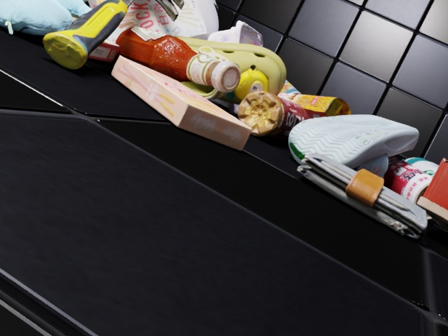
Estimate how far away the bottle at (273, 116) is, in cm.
90.7
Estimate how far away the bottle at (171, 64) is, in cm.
80.3
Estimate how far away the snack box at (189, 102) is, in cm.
68.2
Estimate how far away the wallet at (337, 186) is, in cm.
67.0
